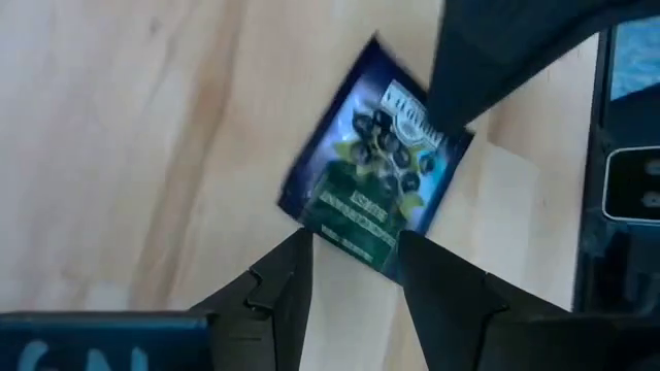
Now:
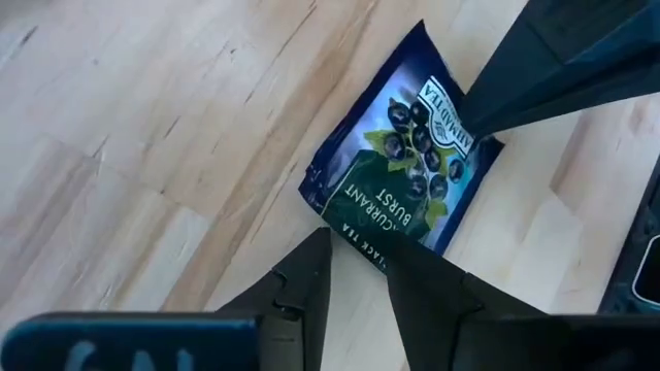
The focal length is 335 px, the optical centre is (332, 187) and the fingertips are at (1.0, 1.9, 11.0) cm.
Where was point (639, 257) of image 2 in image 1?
[602, 176]
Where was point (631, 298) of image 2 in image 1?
[604, 219]
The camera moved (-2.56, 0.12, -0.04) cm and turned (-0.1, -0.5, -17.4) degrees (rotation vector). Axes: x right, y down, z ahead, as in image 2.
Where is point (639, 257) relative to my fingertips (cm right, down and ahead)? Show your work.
Match in image 1: (602, 176)
Lens distortion: small
With the camera's turn undone = (602, 176) rotated by (0.1, 0.5, 17.4) degrees = (598, 258)
Shift in x = 598 - 639 = -41 px
Pixels from centre = 598 - 332 = 266 px
Depth = (focal length * move right - pixels from centre * move ahead) / shift = (335 * (-2.56) - 266 * (-0.04)) / (-41) = (-857.6 - (-10.64)) / (-41) = -846.96 / (-41) = 20.7 cm
Right of the camera: about 19.3 cm
Down from the camera: about 4.4 cm
From the fingertips = (right, down, depth) - fingertips = (19.3, 4.4, 20.7) - (1.0, 1.9, 11.0) = (18.3, 2.5, 9.7) cm
Between the fingers? no
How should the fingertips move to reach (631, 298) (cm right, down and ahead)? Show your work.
Match in image 1: (604, 219)
Lens distortion: small
With the camera's turn undone = (604, 219) rotated by (0.1, 0.5, 17.4) degrees = (587, 299)
Shift in x = 587 - 631 = -44 px
Pixels from centre = 587 - 332 = 255 px
Depth = (focal length * move right - pixels from centre * move ahead) / shift = (335 * (-2.56) - 255 * (-0.04)) / (-44) = (-857.6 - (-10.2)) / (-44) = -847.4 / (-44) = 19.3 cm
Right of the camera: about 17.5 cm
Down from the camera: about 6.5 cm
From the fingertips = (right, down, depth) - fingertips = (17.5, 6.5, 19.3) - (1.0, 1.9, 11.0) = (16.5, 4.6, 8.3) cm
Between the fingers? no
